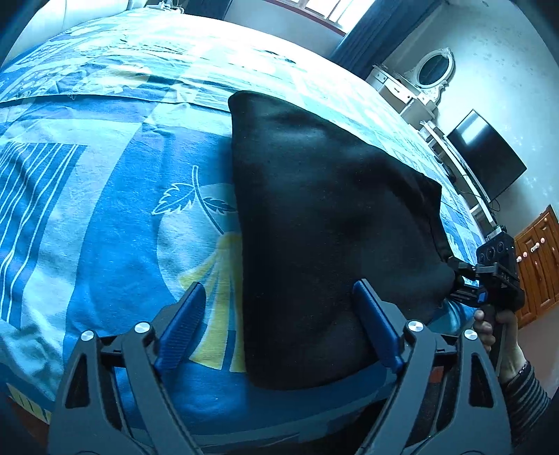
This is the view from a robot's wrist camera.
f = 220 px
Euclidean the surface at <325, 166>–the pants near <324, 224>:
5.2 cm
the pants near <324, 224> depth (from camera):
12.9 cm
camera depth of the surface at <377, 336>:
8.1 cm
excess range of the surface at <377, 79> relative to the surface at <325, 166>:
213.7 cm
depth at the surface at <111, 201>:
11.3 cm
